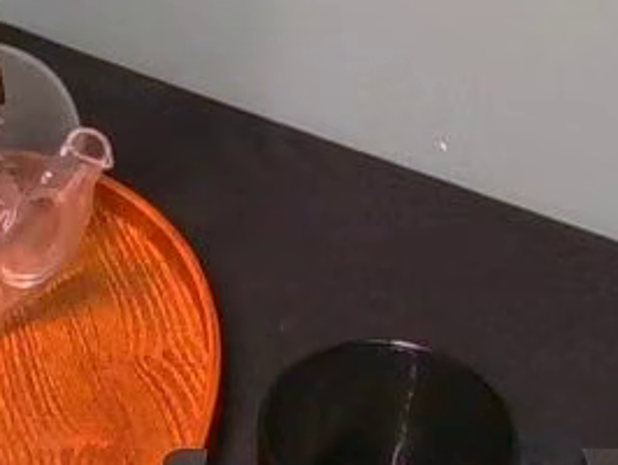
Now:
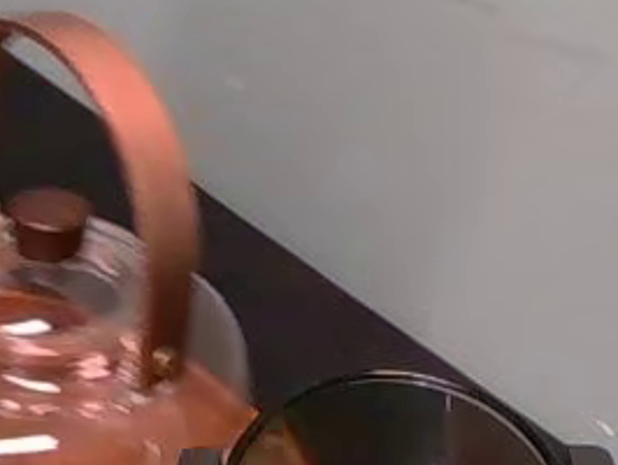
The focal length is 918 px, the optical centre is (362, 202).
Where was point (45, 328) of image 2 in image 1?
out of view
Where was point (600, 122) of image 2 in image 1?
out of view
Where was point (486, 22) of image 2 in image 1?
out of view
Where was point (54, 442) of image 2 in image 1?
out of view
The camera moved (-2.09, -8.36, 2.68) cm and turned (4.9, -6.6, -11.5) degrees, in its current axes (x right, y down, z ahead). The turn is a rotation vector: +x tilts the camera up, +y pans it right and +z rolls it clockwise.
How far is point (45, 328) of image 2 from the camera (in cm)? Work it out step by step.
Same point in image 1: out of view, so can't triangulate
Depth: about 29.9 cm
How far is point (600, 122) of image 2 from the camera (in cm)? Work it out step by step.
Same point in image 1: out of view, so can't triangulate
Depth: about 40.3 cm
